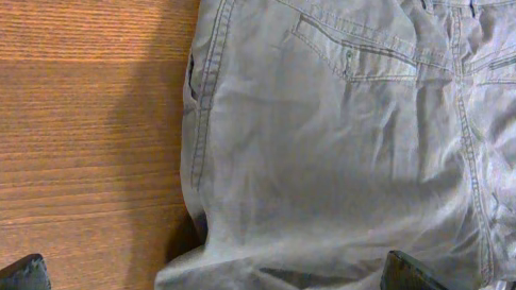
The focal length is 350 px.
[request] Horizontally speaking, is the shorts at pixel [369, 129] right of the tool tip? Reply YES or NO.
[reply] YES.
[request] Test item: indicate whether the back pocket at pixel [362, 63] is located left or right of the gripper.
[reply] right
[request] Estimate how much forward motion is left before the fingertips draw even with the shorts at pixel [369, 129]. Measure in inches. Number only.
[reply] 8.1
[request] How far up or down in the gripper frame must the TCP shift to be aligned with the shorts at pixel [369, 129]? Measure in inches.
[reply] 1.7 down
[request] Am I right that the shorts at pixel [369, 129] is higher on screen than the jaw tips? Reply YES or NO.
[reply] YES.
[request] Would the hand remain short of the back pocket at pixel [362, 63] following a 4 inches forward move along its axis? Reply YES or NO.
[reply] YES.
